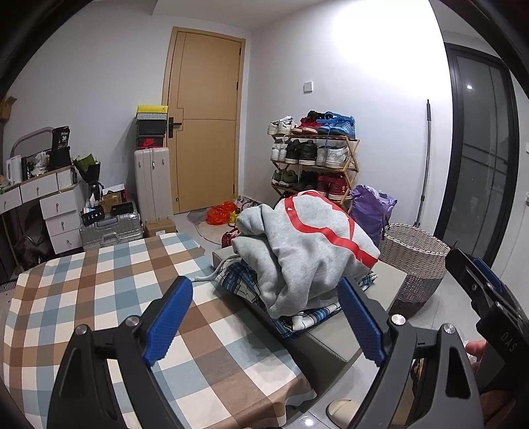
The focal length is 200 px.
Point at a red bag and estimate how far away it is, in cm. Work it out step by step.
Pixel: (219, 213)
Edge pixels: (206, 221), (237, 207)
Apparent span = sqrt((237 - 206)^2 + (221 - 207)^2) = 34 px
Real span: about 30.2 cm
Distance from the camera = focal length * real span / apparent span = 200 * 30.2 / 34 = 177.6 cm
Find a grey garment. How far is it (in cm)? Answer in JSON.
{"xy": [300, 268], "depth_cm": 23.3}
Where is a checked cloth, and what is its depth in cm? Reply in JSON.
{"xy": [224, 374], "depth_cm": 21.6}
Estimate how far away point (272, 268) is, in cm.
25.7
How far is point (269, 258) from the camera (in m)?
0.270
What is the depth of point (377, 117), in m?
1.102
